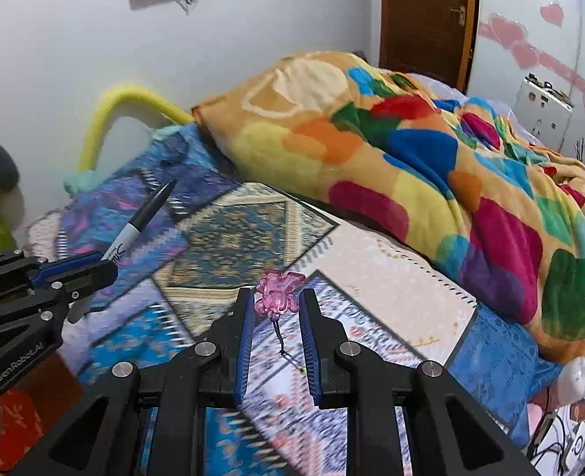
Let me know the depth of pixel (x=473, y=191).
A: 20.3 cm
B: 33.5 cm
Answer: B
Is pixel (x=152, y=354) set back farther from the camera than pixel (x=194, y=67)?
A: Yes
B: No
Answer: B
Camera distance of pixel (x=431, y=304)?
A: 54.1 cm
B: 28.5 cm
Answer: B
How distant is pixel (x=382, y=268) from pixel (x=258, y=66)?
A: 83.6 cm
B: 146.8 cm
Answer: B
